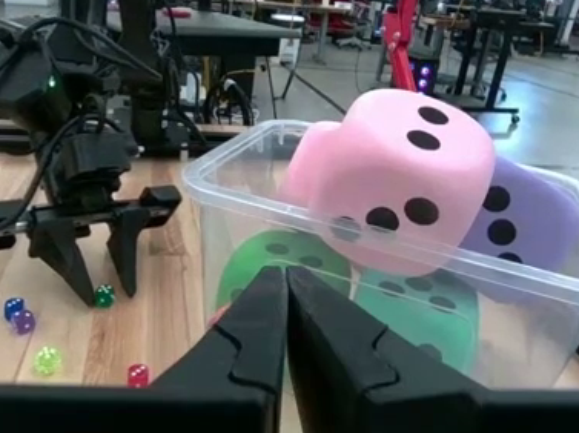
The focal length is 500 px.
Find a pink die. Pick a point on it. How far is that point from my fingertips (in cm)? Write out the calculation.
Where the fingertips would meet: at (285, 286), depth ≈ 10.9 cm
Pink die: at (387, 172), depth ≈ 24.9 cm
Ahead = object depth - fingertip depth = 24.9 - 10.9 = 14.0 cm
Right of the fingertips ≈ 6.4 cm
Down from the fingertips ≈ -3.3 cm
Total distance = √(ahead² + right² + down²) = √(14.0² + 6.4² + (-3.3)²) = 15.7 cm
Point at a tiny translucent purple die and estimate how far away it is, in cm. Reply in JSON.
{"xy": [23, 320], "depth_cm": 38.6}
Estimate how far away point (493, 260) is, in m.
0.250
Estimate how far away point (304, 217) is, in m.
0.274
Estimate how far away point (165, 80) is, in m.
0.713
